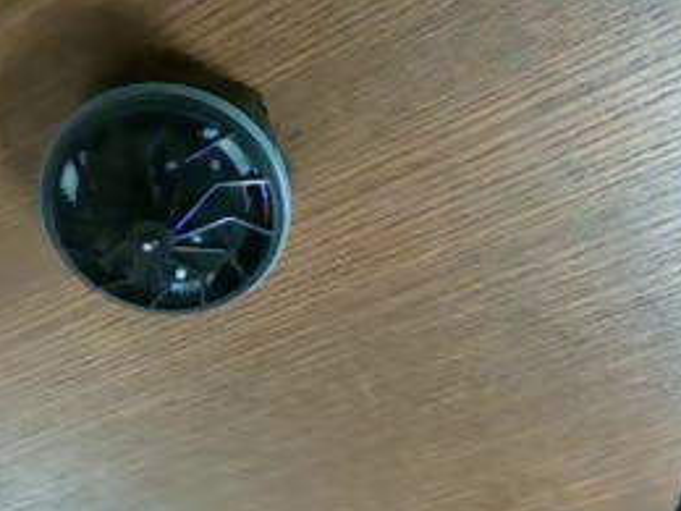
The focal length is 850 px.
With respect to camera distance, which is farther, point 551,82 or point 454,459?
point 454,459

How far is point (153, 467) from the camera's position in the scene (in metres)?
0.236

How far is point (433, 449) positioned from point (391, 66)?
0.105m

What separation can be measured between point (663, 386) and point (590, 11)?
3.82 inches

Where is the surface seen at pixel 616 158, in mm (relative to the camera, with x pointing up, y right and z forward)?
(21, 59, 193)

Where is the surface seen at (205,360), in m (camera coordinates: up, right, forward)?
(-0.027, -0.035, 0.218)

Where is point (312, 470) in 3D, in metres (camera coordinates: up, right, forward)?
(-0.058, -0.008, 0.236)

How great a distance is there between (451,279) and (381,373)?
0.105 feet

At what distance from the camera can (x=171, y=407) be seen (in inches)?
8.89

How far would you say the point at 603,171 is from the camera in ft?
0.638

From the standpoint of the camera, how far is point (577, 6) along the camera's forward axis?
0.580 ft

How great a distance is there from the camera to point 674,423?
229 millimetres

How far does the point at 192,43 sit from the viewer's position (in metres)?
0.178

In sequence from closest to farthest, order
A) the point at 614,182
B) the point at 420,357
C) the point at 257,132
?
the point at 257,132 → the point at 614,182 → the point at 420,357

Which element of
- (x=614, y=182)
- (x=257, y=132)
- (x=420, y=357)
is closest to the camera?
(x=257, y=132)

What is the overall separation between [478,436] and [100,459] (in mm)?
103

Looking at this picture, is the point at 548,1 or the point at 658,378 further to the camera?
the point at 658,378

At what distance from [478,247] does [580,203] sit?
2.4 centimetres

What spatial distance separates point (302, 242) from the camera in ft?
0.663

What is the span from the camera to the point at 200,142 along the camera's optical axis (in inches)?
6.46

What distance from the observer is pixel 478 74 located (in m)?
0.183

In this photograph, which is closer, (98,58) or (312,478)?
(98,58)
